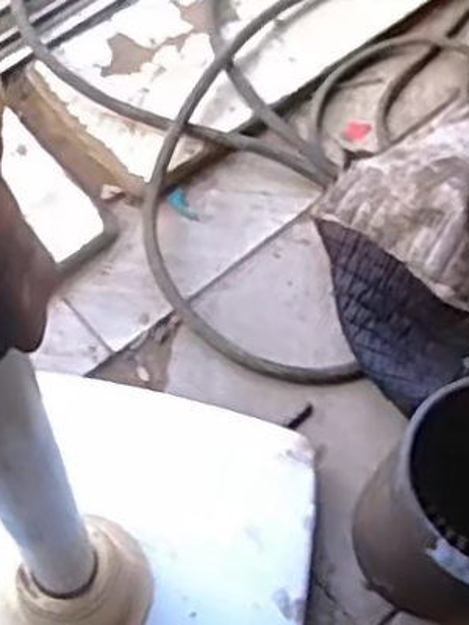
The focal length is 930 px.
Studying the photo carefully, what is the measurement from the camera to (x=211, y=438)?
29.00 inches

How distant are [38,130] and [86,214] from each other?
0.107 m

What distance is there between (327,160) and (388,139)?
0.065 m

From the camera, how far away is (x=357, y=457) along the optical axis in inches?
30.56

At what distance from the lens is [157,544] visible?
26.65 inches

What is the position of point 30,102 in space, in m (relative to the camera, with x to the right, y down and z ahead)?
(-0.199, -0.204, 0.899)

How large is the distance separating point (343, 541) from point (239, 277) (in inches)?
9.82

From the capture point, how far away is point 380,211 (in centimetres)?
83.1

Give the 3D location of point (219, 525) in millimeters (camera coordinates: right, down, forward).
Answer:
(-12, 159, 693)

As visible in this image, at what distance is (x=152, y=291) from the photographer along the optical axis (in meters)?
0.833

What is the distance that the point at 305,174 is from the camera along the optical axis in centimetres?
89.1

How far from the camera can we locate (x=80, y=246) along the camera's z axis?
32.98 inches

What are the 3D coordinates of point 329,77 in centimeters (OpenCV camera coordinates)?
(9.3, -23.4, 94.4)

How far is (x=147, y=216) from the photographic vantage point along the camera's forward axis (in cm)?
83.1

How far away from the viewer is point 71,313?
2.693 feet
